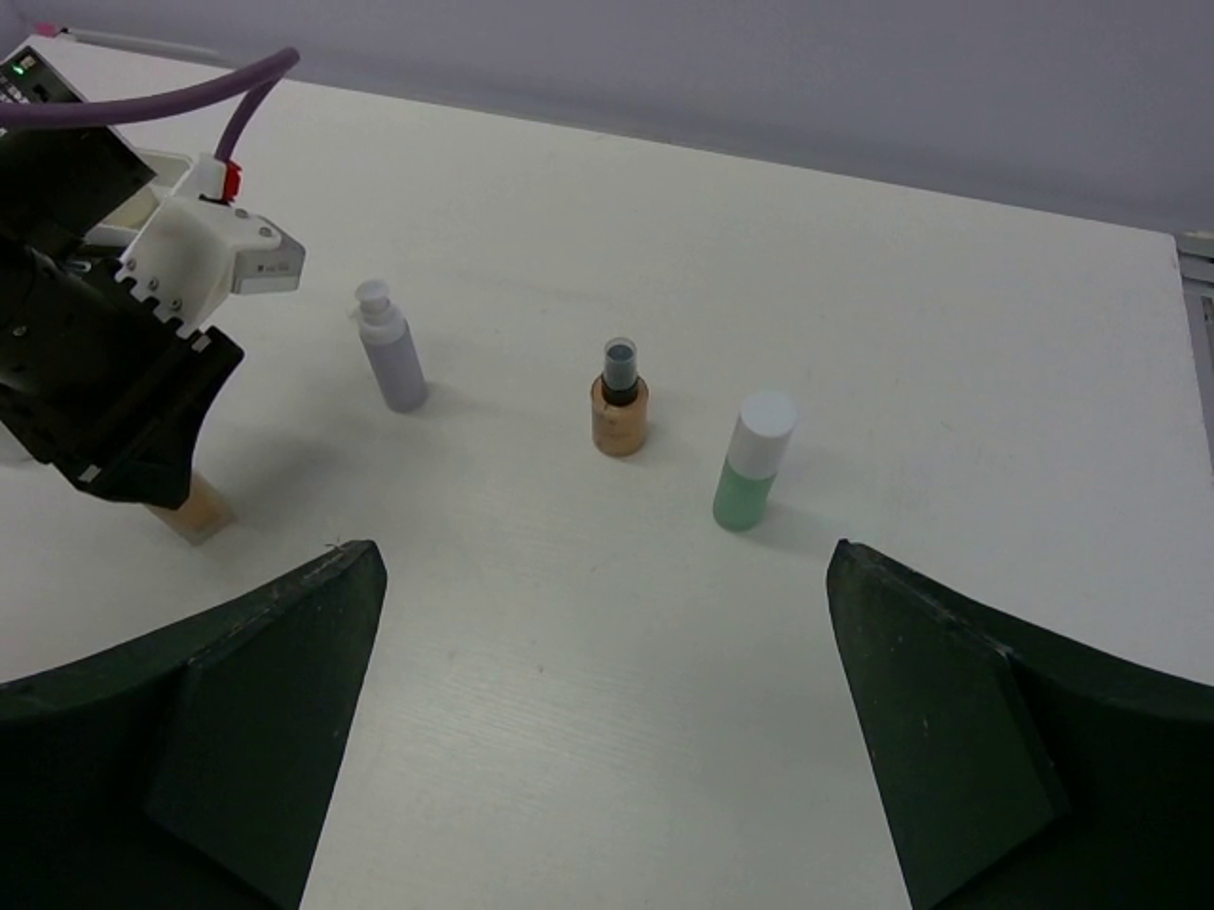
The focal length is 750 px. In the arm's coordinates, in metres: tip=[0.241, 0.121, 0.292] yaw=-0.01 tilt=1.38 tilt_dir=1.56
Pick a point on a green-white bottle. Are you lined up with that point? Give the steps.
Green-white bottle: at (765, 425)
Where the gripper would land if it went straight down: (606, 761)
Offset right in the picture ≈ 0.081 m
Offset up in the picture ≈ 0.146 m
Picture right, in the arm's axes = (cos(yaw), sin(yaw)) = (cos(-0.01), sin(-0.01)) = (1.000, -0.010)
Picture up, in the arm's axes = (-sin(yaw), cos(yaw)) = (0.010, 1.000)
Move = offset right · picture right + offset up · picture up = 0.081 · (1.000, -0.010) + 0.146 · (0.010, 1.000) = (0.082, 0.145) m
Goal = tip + move = (0.241, 0.121) + (0.082, 0.145) = (0.323, 0.266) m
Length of the move = √(0.082² + 0.145²) = 0.167 m
Lined up (within 0.02 m)? 0.167 ≥ 0.02, so no
